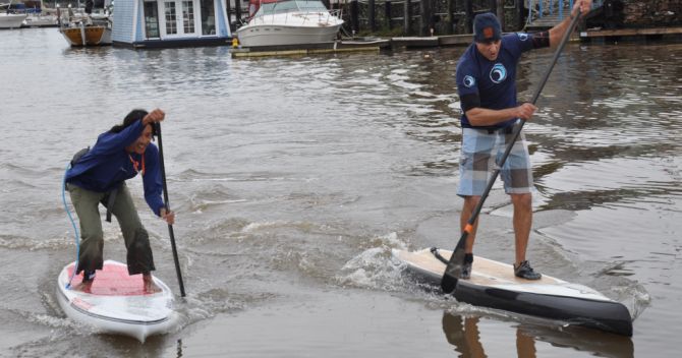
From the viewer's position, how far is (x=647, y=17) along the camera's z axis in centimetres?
3275

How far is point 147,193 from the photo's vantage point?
6.92 metres

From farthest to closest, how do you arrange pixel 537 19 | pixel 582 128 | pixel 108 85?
pixel 537 19, pixel 108 85, pixel 582 128

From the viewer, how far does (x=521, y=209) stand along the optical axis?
6879mm

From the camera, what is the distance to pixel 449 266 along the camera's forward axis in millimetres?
7117

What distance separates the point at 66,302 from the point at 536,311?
3483mm

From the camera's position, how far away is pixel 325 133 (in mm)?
16125

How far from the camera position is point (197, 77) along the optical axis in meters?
28.3

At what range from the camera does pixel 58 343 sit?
6.60 metres

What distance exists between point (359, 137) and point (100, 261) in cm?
867

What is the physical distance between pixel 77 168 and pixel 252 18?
109 feet

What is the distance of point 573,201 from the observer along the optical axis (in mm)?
10406

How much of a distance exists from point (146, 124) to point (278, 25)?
30.3 meters

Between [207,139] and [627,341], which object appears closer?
[627,341]

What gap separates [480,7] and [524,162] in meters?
33.1

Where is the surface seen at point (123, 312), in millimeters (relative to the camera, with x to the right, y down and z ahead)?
(-1538, 947, 6645)

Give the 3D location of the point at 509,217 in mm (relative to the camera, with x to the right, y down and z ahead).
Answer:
(1802, 408, 10047)

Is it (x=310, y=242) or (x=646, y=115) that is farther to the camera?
(x=646, y=115)

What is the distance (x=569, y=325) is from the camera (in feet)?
21.4

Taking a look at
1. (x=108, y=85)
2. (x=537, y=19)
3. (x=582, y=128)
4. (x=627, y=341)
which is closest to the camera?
(x=627, y=341)

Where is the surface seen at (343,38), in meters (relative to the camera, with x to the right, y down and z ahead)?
(0.11, -6.26, 41.72)

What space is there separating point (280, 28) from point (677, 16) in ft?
47.2

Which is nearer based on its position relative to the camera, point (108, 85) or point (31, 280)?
point (31, 280)
